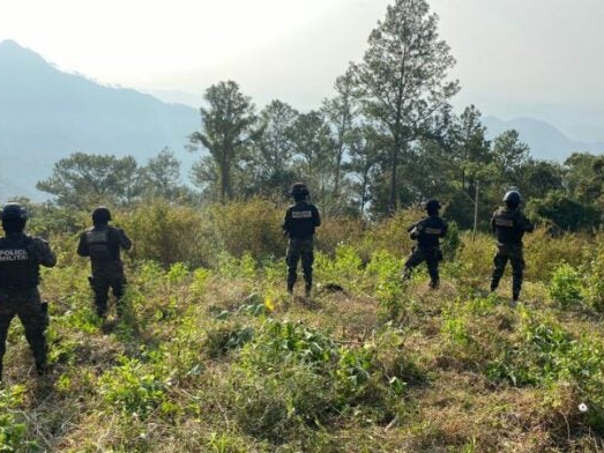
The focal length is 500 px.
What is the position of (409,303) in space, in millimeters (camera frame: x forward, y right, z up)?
(6919, 1487, -1064)

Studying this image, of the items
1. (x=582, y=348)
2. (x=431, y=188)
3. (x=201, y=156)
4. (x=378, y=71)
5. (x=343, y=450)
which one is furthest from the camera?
(x=201, y=156)

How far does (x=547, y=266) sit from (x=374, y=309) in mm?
5702

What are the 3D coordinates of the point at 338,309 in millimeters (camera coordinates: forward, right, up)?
(7200, 532, -1192)

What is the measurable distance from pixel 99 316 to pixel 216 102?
108ft

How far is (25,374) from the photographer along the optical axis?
5.20 m

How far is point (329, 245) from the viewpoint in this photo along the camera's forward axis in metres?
13.8

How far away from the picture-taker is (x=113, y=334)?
6083mm

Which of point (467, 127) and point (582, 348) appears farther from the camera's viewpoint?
point (467, 127)

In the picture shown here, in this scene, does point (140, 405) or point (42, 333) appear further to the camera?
point (42, 333)

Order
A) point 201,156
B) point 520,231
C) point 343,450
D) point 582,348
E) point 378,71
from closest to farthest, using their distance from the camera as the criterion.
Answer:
point 343,450, point 582,348, point 520,231, point 378,71, point 201,156

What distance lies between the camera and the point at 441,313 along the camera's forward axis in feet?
23.3

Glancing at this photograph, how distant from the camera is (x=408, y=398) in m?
4.64

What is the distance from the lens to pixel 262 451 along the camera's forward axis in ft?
12.0

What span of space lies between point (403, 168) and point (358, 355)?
30379 mm

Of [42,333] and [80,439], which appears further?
[42,333]

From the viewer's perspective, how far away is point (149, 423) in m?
3.93

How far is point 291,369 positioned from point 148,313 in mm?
3363

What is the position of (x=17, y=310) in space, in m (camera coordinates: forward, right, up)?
(5.07, -2.90, -0.86)

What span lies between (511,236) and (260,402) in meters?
5.32

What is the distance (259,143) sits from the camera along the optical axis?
4369 cm

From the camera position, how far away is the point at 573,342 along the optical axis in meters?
5.26

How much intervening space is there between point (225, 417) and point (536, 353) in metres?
3.28
